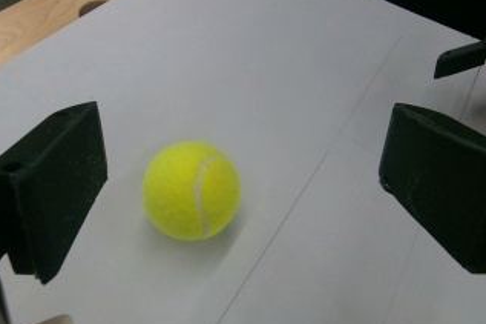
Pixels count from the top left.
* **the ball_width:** 62 mm.
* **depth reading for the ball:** 198 mm.
